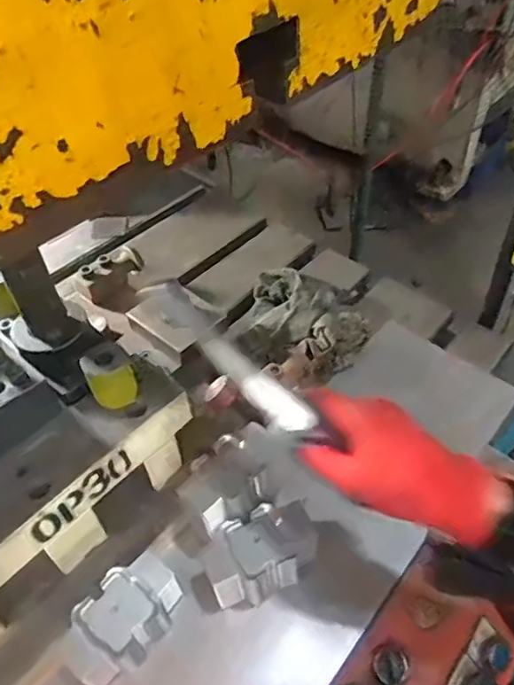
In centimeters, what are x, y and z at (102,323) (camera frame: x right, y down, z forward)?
(-19.8, -2.5, 74.0)

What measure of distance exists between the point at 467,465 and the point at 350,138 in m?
1.493

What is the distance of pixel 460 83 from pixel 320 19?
2.018m

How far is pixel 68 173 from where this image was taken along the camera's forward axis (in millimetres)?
201

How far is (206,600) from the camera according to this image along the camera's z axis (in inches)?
21.45

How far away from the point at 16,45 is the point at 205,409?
0.519 meters

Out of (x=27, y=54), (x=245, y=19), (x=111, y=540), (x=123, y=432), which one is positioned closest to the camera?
(x=27, y=54)

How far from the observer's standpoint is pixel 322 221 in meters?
2.494

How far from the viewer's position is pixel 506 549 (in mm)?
370

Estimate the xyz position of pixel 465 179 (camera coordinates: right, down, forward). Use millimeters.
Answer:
(904, -707, 2337)

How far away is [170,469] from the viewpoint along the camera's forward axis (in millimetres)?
577

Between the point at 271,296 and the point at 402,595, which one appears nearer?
the point at 402,595

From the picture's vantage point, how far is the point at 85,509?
512mm

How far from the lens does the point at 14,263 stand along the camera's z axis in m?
0.498

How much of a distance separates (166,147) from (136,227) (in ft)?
2.476

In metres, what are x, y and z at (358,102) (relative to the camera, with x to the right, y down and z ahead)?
(0.285, -0.672, 1.527)

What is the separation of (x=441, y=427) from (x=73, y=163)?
0.703 meters

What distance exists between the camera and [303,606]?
0.528m

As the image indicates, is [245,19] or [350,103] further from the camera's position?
[350,103]

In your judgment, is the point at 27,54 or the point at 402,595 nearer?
the point at 27,54

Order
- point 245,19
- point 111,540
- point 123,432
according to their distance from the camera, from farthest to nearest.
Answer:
point 111,540, point 123,432, point 245,19

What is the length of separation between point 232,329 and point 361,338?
0.180 meters

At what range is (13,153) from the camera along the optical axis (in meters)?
0.183
